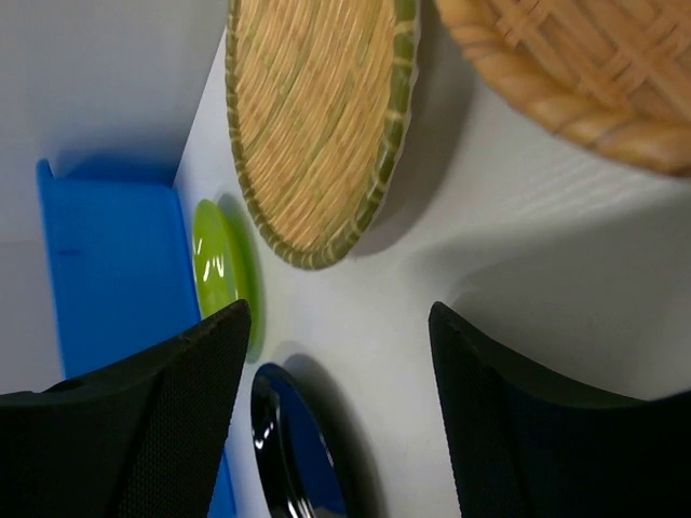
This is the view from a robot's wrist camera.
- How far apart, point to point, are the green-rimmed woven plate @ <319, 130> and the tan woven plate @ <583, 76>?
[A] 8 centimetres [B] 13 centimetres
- [B] 13 centimetres
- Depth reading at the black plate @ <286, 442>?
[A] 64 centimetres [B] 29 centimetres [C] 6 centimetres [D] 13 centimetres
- [B] 29 centimetres
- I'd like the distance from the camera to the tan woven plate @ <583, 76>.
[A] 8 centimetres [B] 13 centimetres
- [A] 8 centimetres
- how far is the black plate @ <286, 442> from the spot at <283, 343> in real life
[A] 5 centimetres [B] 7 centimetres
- [B] 7 centimetres
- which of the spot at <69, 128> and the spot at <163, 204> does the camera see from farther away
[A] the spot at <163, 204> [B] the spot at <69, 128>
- [A] the spot at <163, 204>
